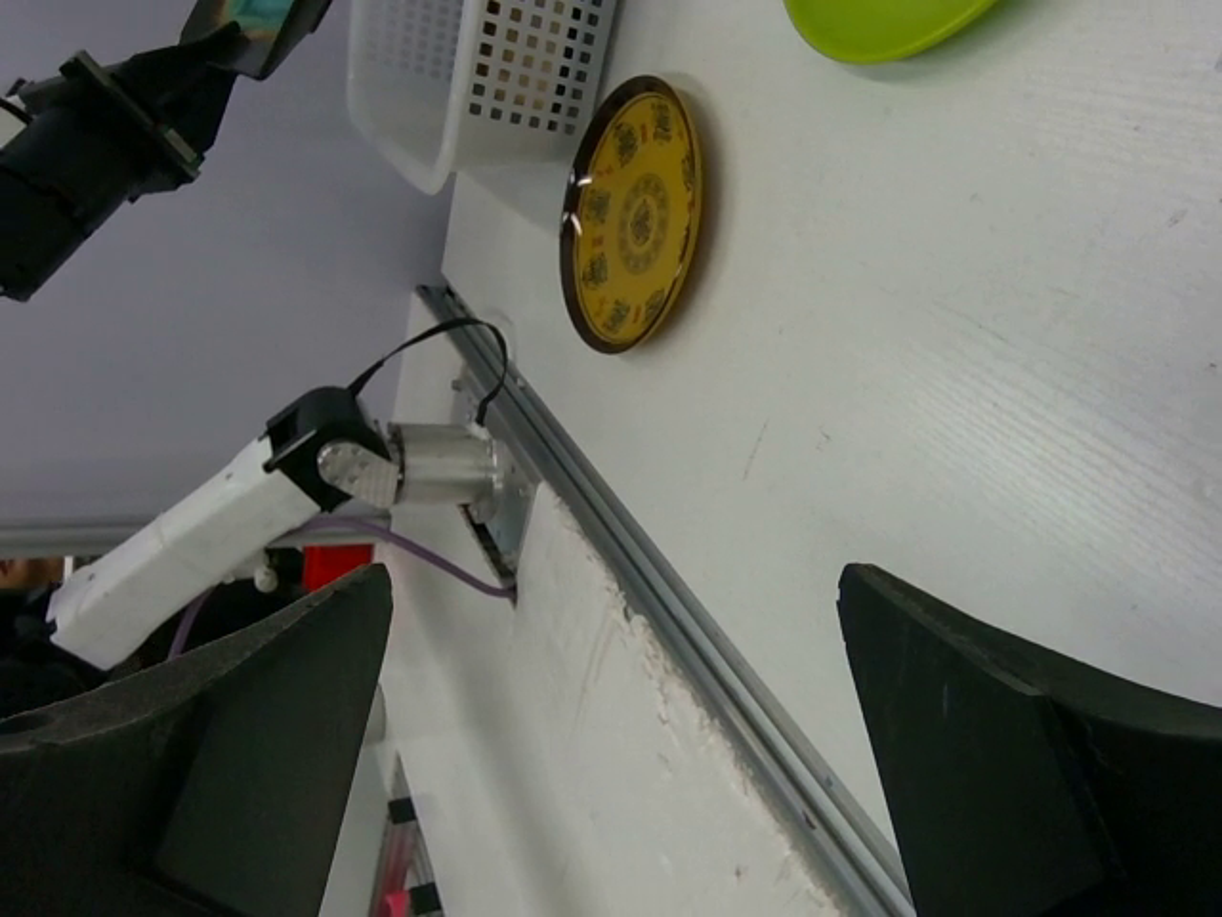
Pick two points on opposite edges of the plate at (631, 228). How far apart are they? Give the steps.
True size ≈ 15.0 cm
Edge pixels: (614, 352), (649, 77)
Size in pixels = sqrt((649 - 614)^2 + (352 - 77)^2) = 277 px
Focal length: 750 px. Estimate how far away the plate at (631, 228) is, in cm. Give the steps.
Distance from the camera = focal length * true size / size in pixels = 750 * 15.0 / 277 = 40.6 cm
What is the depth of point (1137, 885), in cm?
6.7
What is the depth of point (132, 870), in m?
0.070
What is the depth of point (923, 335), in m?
0.269
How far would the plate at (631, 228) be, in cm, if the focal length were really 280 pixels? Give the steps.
Distance from the camera = focal length * true size / size in pixels = 280 * 15.0 / 277 = 15.2 cm
